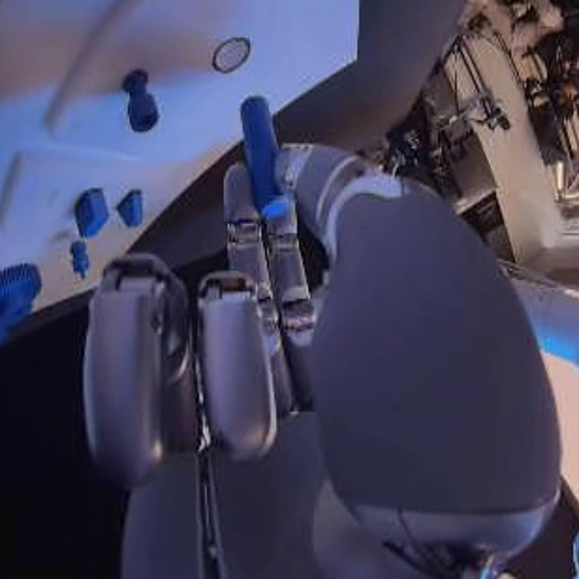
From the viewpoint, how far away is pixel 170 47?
0.293 ft

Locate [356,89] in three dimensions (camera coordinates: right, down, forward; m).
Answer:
(0.072, -0.187, 0.249)

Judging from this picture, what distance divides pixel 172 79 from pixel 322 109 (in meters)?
0.198

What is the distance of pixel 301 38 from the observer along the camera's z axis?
133 millimetres

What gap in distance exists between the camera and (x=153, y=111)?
94 mm

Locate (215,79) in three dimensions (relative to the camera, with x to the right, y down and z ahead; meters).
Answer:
(-0.048, -0.097, 0.128)

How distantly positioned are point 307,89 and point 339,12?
0.078 meters

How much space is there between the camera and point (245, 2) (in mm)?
89

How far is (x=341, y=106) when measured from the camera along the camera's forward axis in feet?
0.906

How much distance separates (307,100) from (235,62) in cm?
11.7

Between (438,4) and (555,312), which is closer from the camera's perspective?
(438,4)

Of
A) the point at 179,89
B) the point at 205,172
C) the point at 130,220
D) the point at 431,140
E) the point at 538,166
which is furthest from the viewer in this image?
the point at 538,166

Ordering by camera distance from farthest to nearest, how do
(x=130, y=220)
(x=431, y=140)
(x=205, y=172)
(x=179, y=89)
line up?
(x=431, y=140) → (x=205, y=172) → (x=130, y=220) → (x=179, y=89)

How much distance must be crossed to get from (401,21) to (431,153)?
0.441 m

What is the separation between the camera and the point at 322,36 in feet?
0.458

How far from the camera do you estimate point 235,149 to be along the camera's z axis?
23.5 cm

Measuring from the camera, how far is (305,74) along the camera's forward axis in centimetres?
17.4

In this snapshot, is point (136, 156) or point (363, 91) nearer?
point (136, 156)

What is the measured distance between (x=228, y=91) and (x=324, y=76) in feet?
0.320

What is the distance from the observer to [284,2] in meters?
0.100

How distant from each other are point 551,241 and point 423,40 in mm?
3343

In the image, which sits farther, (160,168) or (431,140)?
(431,140)

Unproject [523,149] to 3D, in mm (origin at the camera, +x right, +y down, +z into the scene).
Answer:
(2402, -1150, 1700)
